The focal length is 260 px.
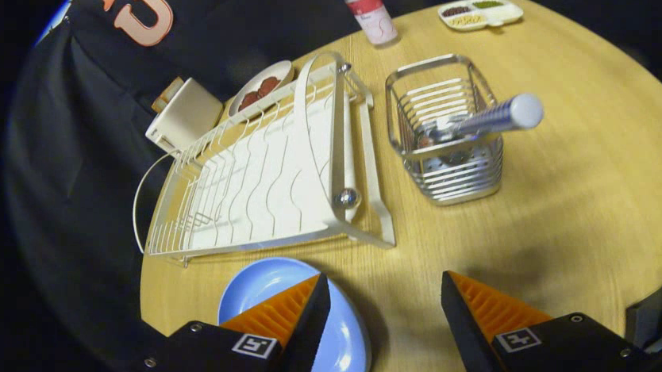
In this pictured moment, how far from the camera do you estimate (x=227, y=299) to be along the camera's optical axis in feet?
0.83

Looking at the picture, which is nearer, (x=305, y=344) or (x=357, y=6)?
(x=305, y=344)

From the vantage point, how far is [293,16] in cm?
52.4

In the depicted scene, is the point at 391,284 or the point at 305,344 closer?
the point at 305,344

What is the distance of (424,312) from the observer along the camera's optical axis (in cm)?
16.5

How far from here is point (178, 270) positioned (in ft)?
1.31

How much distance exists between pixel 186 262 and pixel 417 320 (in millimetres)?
393

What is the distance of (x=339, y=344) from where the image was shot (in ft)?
0.59

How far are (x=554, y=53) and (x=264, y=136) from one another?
1.530 feet

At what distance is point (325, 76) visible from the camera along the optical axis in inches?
12.22

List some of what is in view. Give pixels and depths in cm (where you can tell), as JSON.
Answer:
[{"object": "clear bottle", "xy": [370, 9]}, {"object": "white wire dish rack", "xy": [261, 179]}, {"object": "round table", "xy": [579, 195], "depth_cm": 13.3}, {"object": "metal wire basket", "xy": [452, 147]}, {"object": "spoon", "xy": [491, 115]}, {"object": "small cream box", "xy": [186, 114], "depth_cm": 54.8}]

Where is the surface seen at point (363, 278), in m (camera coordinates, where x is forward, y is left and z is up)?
(0.209, -0.024, -0.091)

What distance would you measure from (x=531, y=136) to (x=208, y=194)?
485mm

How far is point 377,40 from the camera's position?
1.264 feet

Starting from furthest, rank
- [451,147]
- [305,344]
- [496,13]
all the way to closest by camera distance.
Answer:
[496,13], [451,147], [305,344]

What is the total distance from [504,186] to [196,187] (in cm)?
51.6

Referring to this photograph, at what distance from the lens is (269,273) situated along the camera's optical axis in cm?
25.1

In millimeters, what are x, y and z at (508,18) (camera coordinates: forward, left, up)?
(258, -269, 314)
